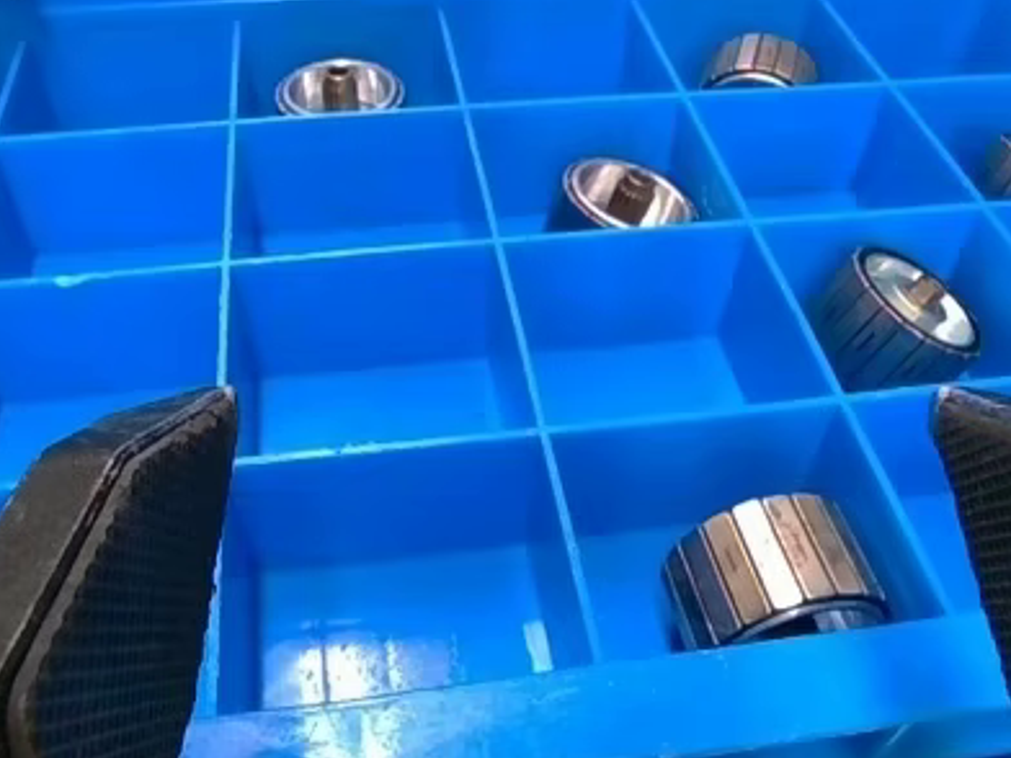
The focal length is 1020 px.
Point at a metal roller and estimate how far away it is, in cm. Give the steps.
Pixel: (775, 568)
Edge pixels: (667, 582), (863, 555)
Apparent size = sqrt((863 - 667)**2 + (582 - 555)**2) = 198 px
Physical size ~ 3.2 cm
Depth = focal length * physical size / apparent size = 1020 * 3.2 / 198 = 16.5 cm
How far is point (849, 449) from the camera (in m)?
0.179
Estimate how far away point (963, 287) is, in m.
0.226
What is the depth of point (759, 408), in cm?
18.1
